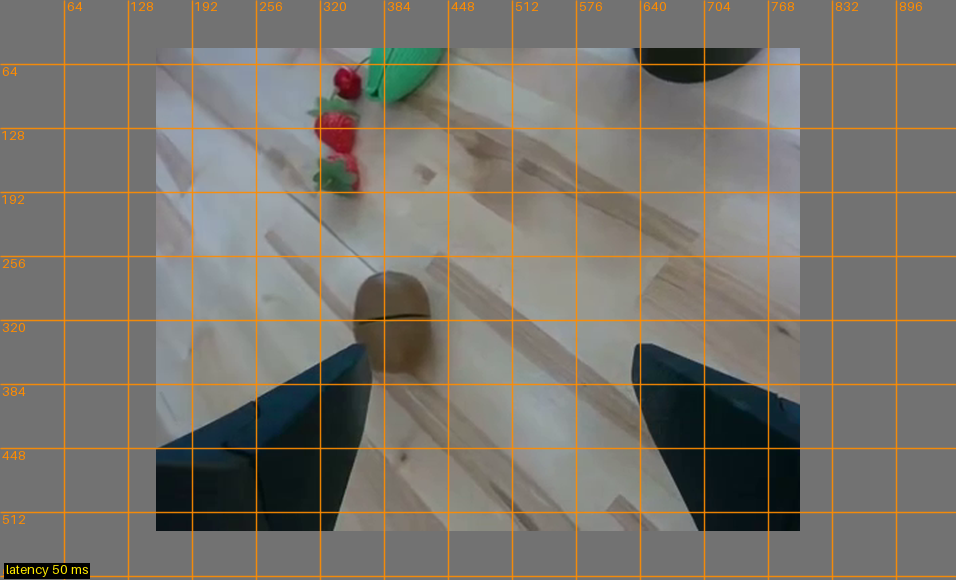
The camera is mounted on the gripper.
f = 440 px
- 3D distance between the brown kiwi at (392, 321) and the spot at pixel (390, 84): 19.0 cm.
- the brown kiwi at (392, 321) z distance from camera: 26.3 cm.
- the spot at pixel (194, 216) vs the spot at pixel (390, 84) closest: The spot at pixel (390, 84).
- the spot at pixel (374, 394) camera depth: 30.4 cm.
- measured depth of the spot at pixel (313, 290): 34.6 cm.
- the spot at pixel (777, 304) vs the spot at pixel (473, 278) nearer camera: The spot at pixel (777, 304).
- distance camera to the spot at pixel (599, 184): 28.0 cm.
